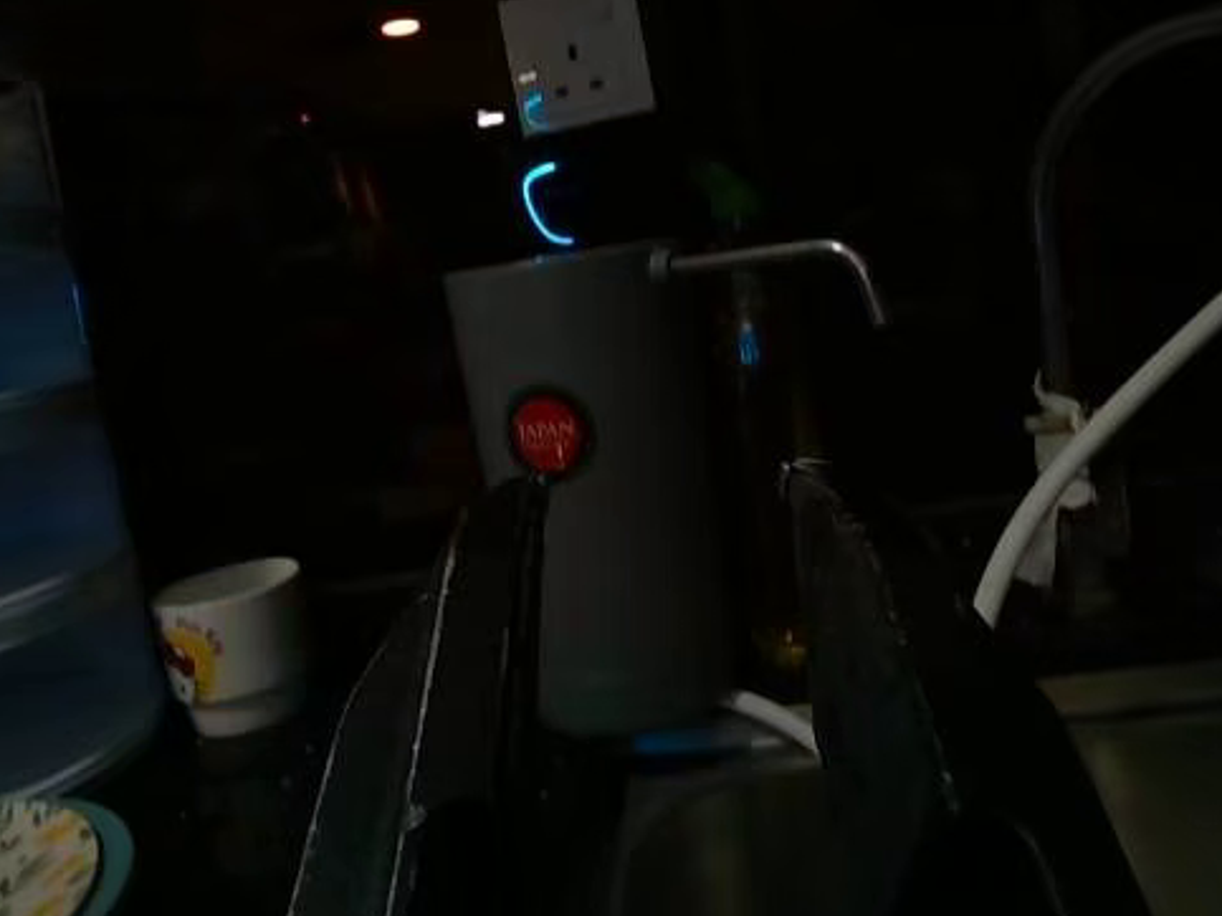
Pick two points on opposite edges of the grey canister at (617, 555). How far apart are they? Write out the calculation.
True size ≈ 24.7 cm
Endpoints: (561, 255), (650, 728)
Size in pixels = √((650 - 561)² + (728 - 255)²) = 481 px
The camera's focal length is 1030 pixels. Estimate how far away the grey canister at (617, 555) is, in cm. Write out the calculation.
Distance from the camera = focal length × true size / size in pixels = 1030 × 24.7 / 481 = 52.9 cm
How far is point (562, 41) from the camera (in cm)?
65.3
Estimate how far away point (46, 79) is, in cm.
60.2
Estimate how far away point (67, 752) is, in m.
0.54
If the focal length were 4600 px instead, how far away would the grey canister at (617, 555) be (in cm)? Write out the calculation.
Distance from the camera = focal length × true size / size in pixels = 4600 × 24.7 / 481 = 236.2 cm
